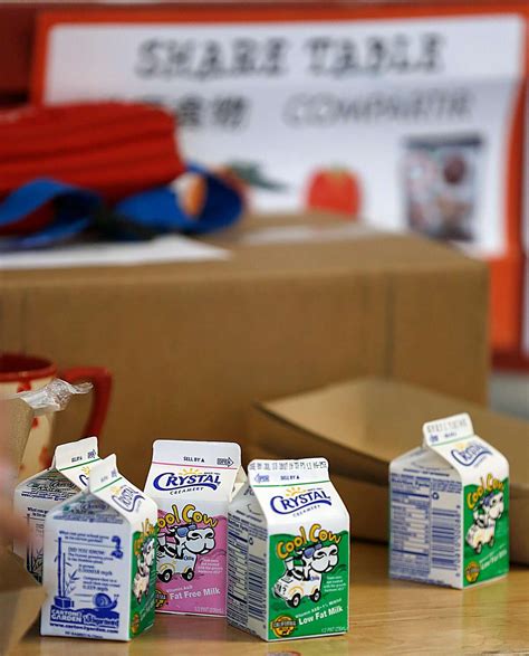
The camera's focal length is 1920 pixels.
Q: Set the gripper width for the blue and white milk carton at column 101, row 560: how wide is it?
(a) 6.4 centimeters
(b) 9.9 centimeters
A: a
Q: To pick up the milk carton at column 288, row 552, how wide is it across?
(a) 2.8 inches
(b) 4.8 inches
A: a
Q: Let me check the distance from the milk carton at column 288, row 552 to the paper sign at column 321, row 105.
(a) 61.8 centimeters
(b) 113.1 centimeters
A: b
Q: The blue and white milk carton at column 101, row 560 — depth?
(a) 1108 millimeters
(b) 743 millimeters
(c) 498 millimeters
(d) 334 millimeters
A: a
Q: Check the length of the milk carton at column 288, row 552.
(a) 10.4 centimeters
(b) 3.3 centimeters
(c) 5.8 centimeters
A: a
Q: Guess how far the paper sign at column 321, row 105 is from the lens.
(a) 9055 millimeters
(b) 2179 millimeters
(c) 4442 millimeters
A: b
